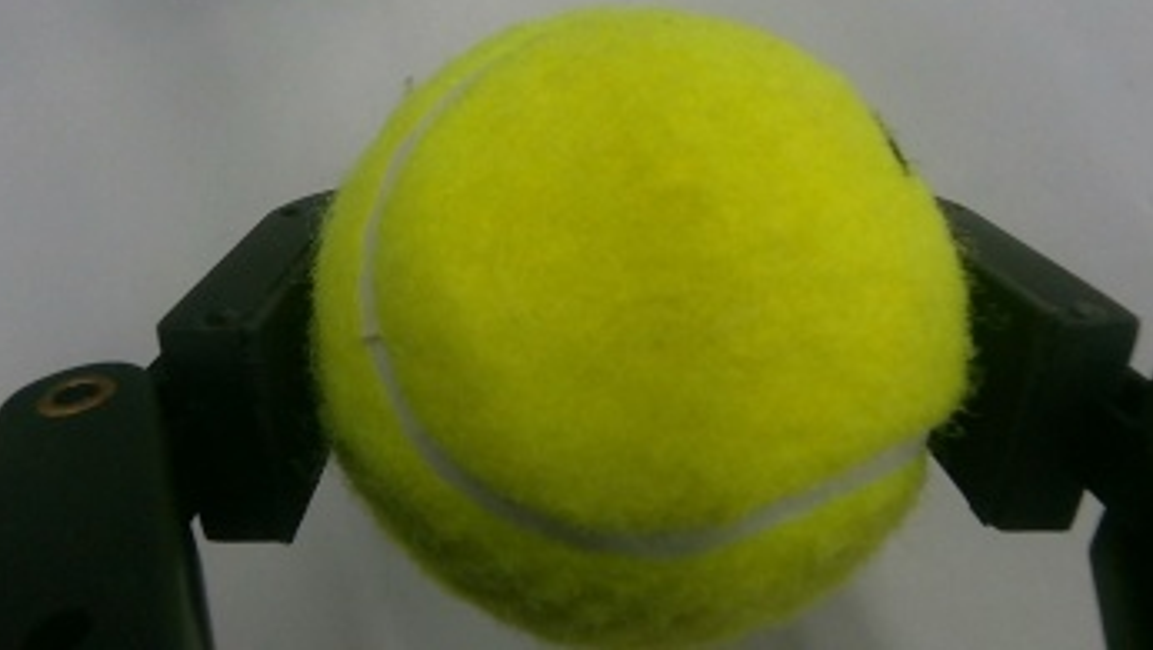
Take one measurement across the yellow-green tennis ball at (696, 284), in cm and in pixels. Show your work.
Real size ≈ 6.3 cm
Edges: (380, 514), (890, 144)
Size in pixels = √((890 - 380)² + (514 - 144)²) = 630 px
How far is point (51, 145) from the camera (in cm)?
15.5
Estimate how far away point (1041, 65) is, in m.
0.148
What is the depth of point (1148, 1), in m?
0.152
